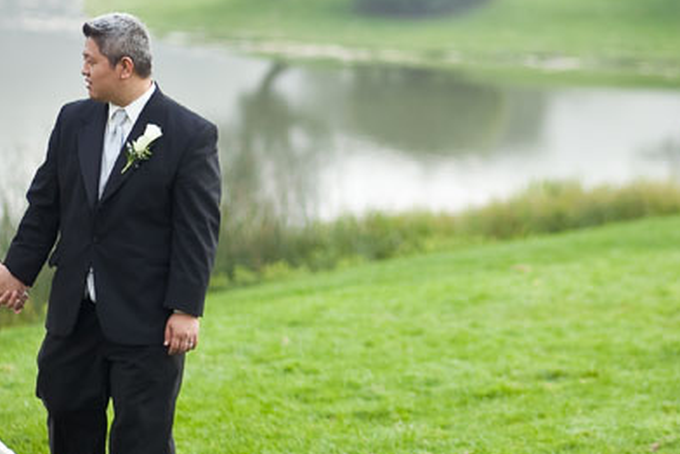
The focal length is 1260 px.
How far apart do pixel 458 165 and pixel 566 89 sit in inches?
331

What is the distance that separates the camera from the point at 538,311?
9065mm

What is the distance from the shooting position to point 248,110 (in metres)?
24.4

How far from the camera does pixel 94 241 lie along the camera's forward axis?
15.7 feet

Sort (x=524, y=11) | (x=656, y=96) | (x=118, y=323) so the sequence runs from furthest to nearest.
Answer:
(x=524, y=11) > (x=656, y=96) > (x=118, y=323)

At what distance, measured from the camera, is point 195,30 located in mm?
33362

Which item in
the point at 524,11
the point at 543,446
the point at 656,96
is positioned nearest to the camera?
the point at 543,446

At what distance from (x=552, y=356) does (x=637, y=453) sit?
78.2 inches

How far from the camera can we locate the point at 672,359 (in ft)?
24.9

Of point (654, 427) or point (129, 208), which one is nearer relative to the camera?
point (129, 208)

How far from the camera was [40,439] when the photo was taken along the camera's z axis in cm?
630

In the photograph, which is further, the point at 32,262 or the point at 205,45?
the point at 205,45

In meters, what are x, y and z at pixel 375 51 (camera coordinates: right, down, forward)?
(0.91, -4.51, 31.95)

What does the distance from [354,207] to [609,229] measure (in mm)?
4570

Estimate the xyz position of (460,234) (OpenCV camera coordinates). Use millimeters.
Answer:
(1367, 86, 14190)

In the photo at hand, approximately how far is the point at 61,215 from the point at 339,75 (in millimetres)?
23842

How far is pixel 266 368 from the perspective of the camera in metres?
7.63

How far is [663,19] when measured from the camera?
3427 cm

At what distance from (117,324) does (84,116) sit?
2.63 ft

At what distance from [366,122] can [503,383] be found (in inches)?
658

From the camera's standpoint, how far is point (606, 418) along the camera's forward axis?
6.41 metres

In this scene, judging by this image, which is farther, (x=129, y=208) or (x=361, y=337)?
(x=361, y=337)

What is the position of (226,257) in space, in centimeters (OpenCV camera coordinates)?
(-106, 28, 1189)
